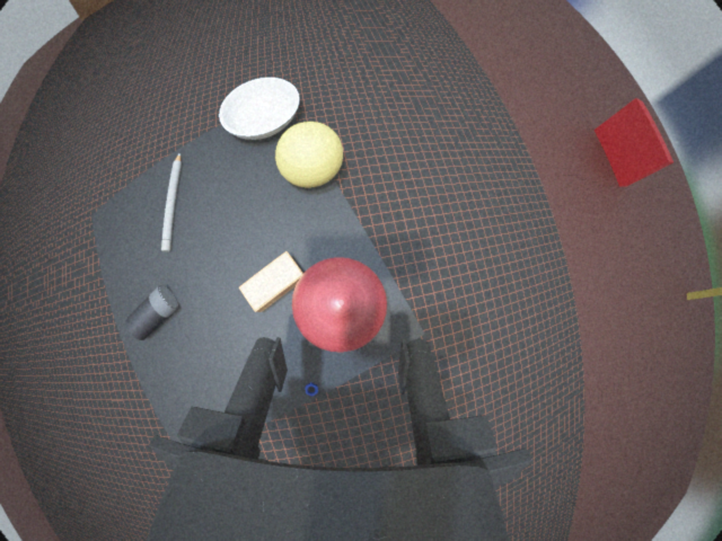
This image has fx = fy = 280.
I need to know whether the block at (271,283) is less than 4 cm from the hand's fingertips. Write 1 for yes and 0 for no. 0
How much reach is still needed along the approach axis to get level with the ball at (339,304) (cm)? 3.7 cm
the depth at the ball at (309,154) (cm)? 19.0 cm
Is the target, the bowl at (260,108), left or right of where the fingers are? Left
